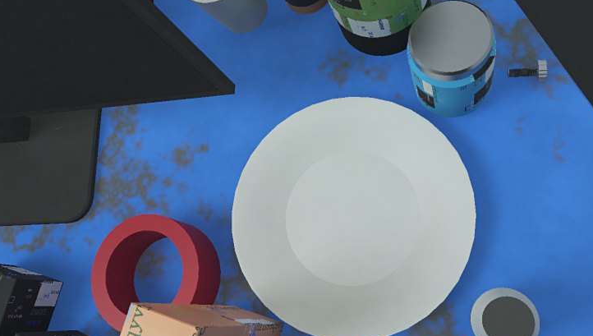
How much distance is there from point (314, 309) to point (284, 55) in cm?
24.7

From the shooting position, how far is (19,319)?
534 mm

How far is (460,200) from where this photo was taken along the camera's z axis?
47.7 cm

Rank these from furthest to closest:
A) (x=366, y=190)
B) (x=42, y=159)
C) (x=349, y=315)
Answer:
1. (x=42, y=159)
2. (x=366, y=190)
3. (x=349, y=315)

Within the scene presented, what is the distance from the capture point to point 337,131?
529 millimetres

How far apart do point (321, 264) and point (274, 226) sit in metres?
0.055

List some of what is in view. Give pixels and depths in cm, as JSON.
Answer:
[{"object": "cup", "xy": [232, 6], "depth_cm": 52.9}, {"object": "plate", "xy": [353, 219], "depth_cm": 51.2}, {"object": "bottle", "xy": [504, 321], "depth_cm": 35.4}]

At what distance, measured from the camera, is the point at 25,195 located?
608 millimetres

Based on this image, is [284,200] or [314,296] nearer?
[314,296]

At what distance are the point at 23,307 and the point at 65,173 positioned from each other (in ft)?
0.459

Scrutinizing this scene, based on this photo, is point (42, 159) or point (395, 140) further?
point (42, 159)

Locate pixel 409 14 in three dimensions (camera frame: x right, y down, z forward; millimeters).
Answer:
(95, -129, 487)

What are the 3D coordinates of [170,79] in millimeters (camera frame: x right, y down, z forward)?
(-94, -66, 432)

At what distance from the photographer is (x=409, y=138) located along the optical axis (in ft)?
1.658

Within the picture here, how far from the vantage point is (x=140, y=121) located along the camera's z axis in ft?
1.976

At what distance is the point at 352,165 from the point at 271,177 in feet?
0.247

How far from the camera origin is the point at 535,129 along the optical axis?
1.614 ft

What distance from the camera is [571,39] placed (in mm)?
1229
